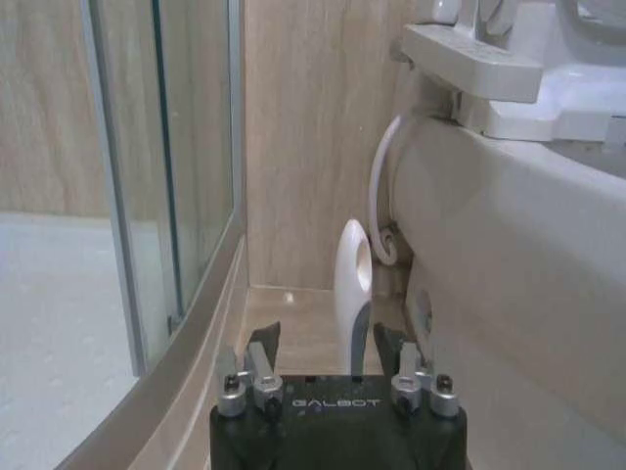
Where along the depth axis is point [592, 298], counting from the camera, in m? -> 0.290 meters.
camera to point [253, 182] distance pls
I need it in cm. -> 74.4 centimeters.
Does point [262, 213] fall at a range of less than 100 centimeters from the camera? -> Yes.
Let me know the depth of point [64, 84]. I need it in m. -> 0.727 meters.
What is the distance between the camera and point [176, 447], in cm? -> 44.2 centimeters.
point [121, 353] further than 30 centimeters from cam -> Yes.
